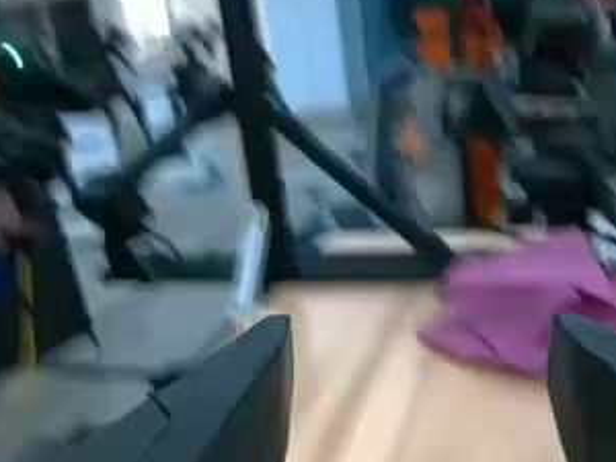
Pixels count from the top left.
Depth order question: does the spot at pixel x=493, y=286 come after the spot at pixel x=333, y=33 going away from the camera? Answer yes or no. No
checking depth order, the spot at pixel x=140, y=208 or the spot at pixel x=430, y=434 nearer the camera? spot at pixel x=430, y=434
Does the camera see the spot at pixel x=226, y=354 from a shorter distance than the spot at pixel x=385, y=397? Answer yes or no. Yes
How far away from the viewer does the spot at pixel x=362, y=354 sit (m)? 0.662
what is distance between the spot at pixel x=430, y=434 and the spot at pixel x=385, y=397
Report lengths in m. 0.069
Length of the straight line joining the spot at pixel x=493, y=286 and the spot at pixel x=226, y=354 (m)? 0.563
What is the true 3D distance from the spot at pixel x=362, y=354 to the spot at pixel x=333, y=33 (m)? 4.346
